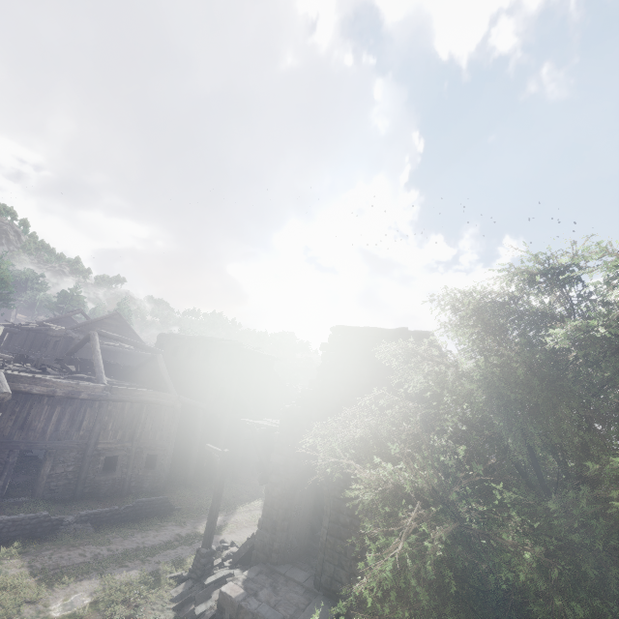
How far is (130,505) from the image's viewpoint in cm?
1551

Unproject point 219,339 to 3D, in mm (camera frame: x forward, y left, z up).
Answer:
(24938, 7286, -2455)

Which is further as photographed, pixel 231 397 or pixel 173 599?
pixel 231 397

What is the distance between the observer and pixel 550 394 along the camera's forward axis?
478 cm

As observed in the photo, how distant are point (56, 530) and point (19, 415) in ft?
18.3

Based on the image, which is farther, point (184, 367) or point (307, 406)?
point (184, 367)

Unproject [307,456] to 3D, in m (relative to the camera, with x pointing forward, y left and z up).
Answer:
(12.60, 0.10, -6.01)

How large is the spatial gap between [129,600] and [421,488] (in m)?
12.0

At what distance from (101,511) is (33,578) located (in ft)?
14.3

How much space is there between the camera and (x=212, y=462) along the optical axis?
24.1 metres

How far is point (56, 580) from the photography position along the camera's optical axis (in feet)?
33.3

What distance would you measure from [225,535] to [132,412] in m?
8.85

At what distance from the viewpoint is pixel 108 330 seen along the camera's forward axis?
114 feet

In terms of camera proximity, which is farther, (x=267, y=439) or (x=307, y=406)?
(x=267, y=439)

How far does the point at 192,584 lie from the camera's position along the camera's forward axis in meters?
11.3

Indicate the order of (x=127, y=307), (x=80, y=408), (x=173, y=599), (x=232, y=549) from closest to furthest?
(x=173, y=599)
(x=232, y=549)
(x=80, y=408)
(x=127, y=307)

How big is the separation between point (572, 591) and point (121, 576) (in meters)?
13.6

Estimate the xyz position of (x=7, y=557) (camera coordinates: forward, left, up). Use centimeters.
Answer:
(1062, 1037, -851)

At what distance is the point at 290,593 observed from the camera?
1077cm

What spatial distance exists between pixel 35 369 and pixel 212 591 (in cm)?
1473

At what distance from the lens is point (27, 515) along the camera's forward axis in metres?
12.1

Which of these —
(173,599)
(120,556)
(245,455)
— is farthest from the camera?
(245,455)

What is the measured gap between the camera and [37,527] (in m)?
12.4
